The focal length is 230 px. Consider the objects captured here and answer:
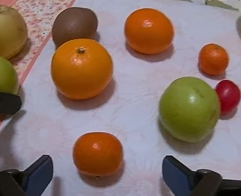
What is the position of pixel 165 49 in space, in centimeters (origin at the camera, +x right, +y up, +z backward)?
(5.1, 5.5, -25.6)

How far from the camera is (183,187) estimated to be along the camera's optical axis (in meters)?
0.107

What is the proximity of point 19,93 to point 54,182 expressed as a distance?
4.12 inches

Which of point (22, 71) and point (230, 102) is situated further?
point (22, 71)

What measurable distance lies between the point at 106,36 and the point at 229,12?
22.7cm

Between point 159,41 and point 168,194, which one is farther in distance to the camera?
point 159,41

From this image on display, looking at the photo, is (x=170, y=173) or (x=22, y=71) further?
(x=22, y=71)

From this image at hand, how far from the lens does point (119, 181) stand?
174mm

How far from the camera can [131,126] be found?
0.678 ft

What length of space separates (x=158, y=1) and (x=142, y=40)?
0.152 meters

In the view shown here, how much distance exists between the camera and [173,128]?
0.178 metres

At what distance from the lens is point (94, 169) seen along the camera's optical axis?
0.512 ft

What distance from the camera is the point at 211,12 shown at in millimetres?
345

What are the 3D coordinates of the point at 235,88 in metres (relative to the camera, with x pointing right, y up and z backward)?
(0.113, 0.010, -0.208)

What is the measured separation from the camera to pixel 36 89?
0.230 meters

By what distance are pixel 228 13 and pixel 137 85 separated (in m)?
0.244

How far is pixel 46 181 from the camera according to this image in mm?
117
